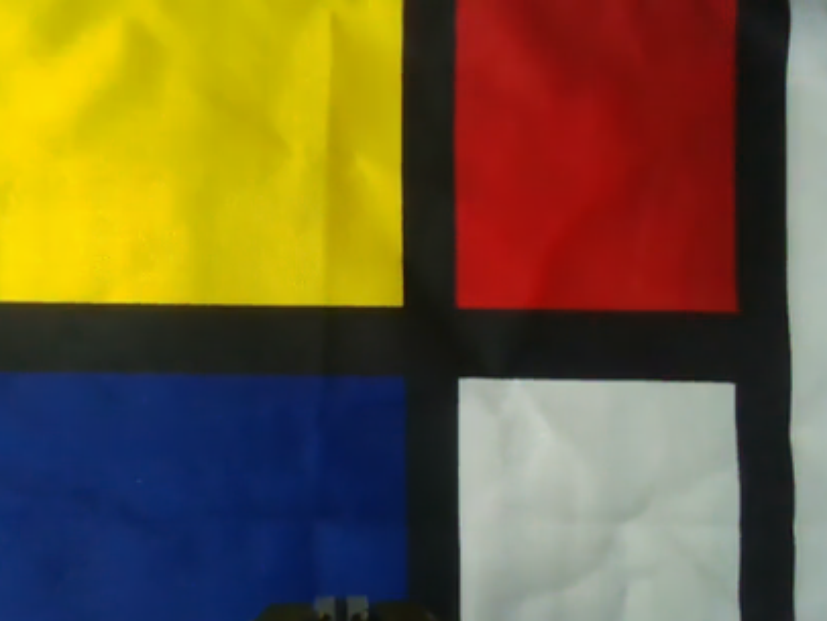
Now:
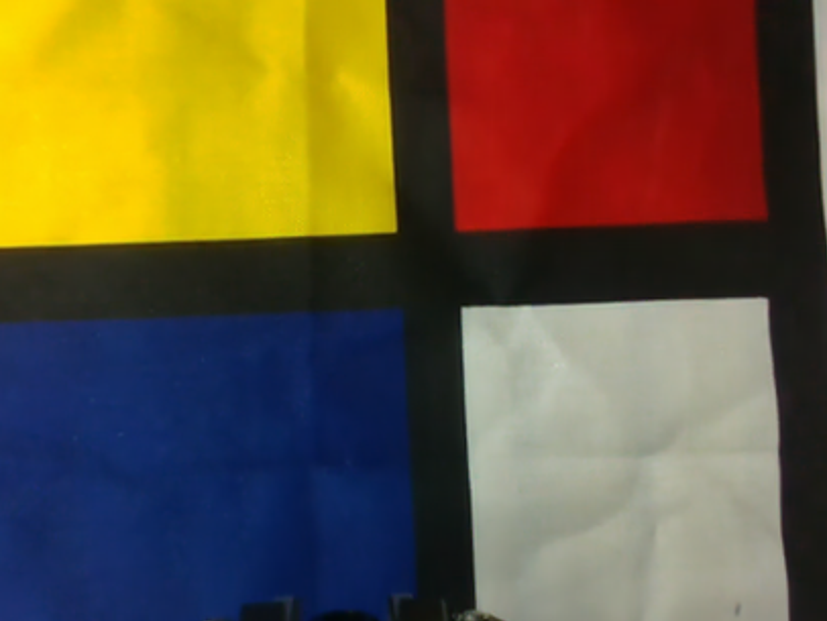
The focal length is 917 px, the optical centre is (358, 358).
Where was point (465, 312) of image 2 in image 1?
[462, 382]
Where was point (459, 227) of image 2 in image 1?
[460, 304]
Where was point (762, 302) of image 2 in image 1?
[730, 386]
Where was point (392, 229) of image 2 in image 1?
[398, 302]
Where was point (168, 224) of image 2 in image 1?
[192, 288]
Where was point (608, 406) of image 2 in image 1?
[587, 474]
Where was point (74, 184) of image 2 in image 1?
[107, 246]
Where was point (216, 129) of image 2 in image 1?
[242, 203]
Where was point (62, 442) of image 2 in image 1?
[82, 486]
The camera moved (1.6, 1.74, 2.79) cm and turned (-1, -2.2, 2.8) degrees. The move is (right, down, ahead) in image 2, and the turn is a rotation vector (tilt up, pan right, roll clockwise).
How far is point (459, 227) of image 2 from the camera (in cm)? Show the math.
Same point in image 1: (460, 304)
Lens distortion: small
With the camera's turn undone = (460, 304) rotated by (1, 2.2, -2.8) degrees = (493, 282)
Parallax in y = 282 − 227 = 55 px
Pixels from centre = 282 − 358 = -76 px
Depth = (focal length × move down − pixels from centre × move ahead) ÷ parallax = (917 × 1.74 − (-76) × 2.79) ÷ 55 = (1595.58 − (-212.04)) ÷ 55 = 1807.62 ÷ 55 = 32.9 cm
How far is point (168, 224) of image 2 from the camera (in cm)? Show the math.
Same point in image 1: (192, 288)
Lens distortion: small
With the camera's turn undone = (192, 288) rotated by (1, 2.2, -2.8) degrees = (224, 280)
Parallax in x = 224 − 168 = 56 px
Pixels from centre = 224 − 358 = -134 px
Depth = (focal length × move right − pixels from centre × move ahead) ÷ parallax = (917 × 1.6 − (-134) × 2.79) ÷ 56 = (1467.2 − (-373.86)) ÷ 56 = 1841.06 ÷ 56 = 32.9 cm
